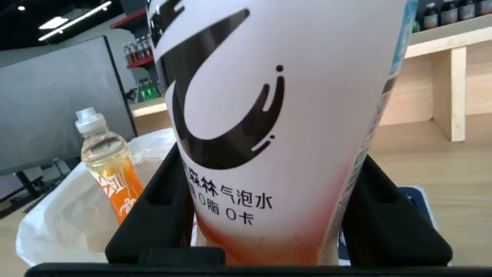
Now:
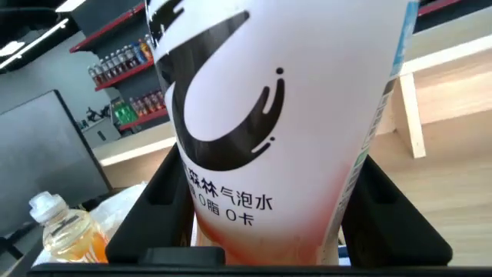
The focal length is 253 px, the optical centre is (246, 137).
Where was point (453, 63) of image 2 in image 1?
out of view
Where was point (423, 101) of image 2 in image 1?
[468, 88]
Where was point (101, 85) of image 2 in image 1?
[132, 63]
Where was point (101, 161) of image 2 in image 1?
[134, 111]
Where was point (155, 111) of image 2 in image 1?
hidden
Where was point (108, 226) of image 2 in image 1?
[137, 160]
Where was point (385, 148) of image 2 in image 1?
[419, 133]
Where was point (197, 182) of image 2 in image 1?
on the gripper
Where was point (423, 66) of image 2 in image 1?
[481, 38]
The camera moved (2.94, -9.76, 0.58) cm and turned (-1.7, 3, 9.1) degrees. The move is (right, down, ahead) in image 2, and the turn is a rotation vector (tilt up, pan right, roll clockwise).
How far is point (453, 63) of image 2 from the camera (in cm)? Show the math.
Match in image 1: out of view, so can't triangulate
Estimated depth ~ 43.2 cm
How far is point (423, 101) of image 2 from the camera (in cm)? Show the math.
Match in image 1: (468, 88)
Lens distortion: small
Without the rotation = (468, 88) rotated by (1.7, -3, -9.1) degrees = (437, 50)
Shift in y = 50 - 101 = -51 px
Pixels from centre = 50 - 137 = -87 px
Depth = (focal length * move down - pixels from centre * move ahead) / shift = (253 * (-9.76) - (-87) * 0.58) / (-51) = (-2469.28 - (-50.46)) / (-51) = -2418.82 / (-51) = 47.4 cm
